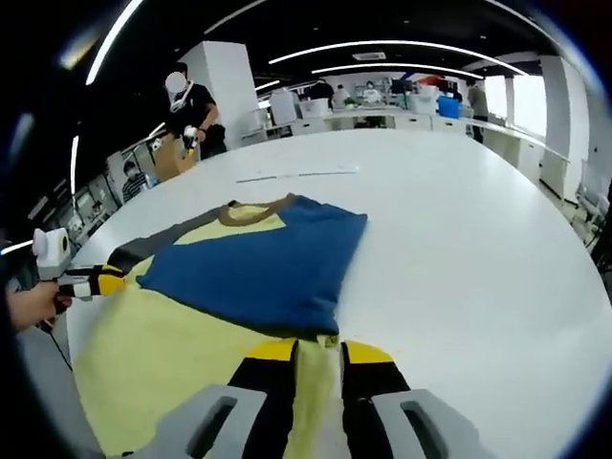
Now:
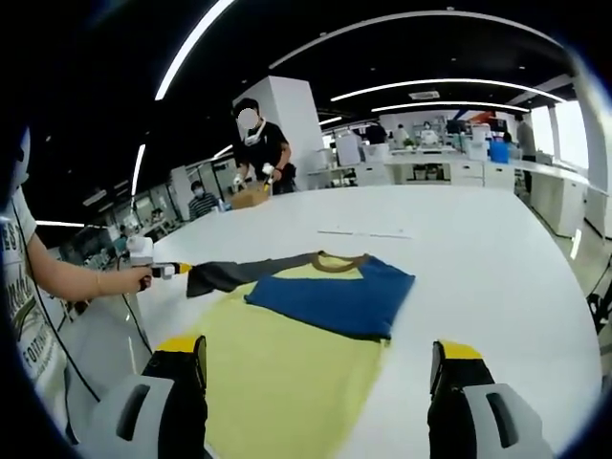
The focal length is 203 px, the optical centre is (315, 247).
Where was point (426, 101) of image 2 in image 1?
[370, 62]
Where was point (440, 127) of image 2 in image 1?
[384, 88]
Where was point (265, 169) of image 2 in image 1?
[187, 132]
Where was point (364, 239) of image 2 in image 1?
[292, 181]
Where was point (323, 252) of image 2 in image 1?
[235, 202]
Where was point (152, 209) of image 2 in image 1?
[92, 204]
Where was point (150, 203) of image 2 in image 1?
[90, 198]
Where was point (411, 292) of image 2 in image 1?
[363, 241]
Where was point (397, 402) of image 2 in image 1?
out of view
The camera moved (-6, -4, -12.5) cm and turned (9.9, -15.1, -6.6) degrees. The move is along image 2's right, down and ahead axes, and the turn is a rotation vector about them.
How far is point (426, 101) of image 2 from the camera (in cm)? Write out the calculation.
Match in image 1: (370, 62)
Lens distortion: too large to triangulate
Estimated depth ≈ 421.8 cm
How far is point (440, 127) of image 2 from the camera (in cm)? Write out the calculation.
Match in image 1: (384, 88)
Lens distortion: too large to triangulate
Estimated depth ≈ 434.0 cm
